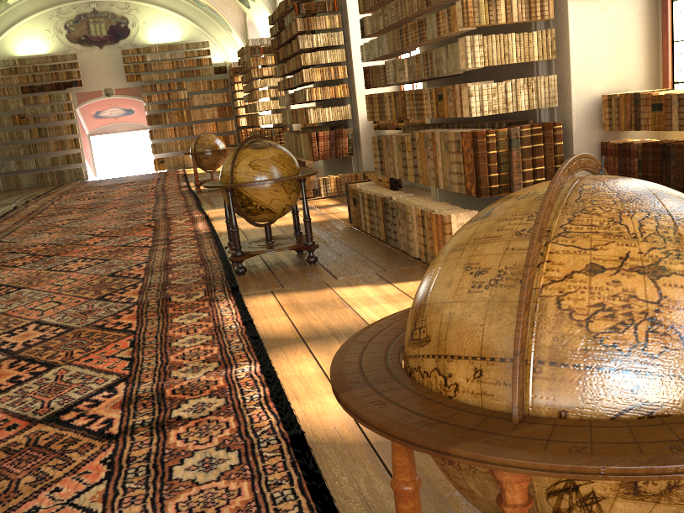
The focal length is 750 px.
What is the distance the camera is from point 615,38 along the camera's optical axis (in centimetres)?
679

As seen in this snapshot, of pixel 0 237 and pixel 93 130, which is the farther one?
pixel 93 130

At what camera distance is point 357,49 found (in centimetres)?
1416

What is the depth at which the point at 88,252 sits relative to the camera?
35.1 ft

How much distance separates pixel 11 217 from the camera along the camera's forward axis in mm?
17494

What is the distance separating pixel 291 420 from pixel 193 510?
917 millimetres

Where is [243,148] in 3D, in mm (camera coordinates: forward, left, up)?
(8012, 1056, 1157)

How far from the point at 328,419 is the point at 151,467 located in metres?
0.95

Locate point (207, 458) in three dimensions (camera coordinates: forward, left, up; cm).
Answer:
(359, 66, -98)

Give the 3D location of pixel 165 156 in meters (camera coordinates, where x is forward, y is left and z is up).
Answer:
(30.91, 7.30, 4.12)

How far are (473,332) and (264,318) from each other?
469cm

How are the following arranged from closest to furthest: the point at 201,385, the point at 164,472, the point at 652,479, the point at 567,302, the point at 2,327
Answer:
the point at 652,479 < the point at 567,302 < the point at 164,472 < the point at 201,385 < the point at 2,327

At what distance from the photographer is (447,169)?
7458 mm

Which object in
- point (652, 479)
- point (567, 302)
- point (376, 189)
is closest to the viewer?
point (652, 479)

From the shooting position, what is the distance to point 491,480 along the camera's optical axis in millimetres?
1570

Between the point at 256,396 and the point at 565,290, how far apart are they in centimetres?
312

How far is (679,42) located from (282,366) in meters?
4.59

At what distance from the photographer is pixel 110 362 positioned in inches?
210

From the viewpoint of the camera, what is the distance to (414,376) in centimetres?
173

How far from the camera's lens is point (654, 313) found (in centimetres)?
141

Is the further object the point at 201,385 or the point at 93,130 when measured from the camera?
the point at 93,130

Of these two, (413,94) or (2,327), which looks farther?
(413,94)

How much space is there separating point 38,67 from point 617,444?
3070 cm
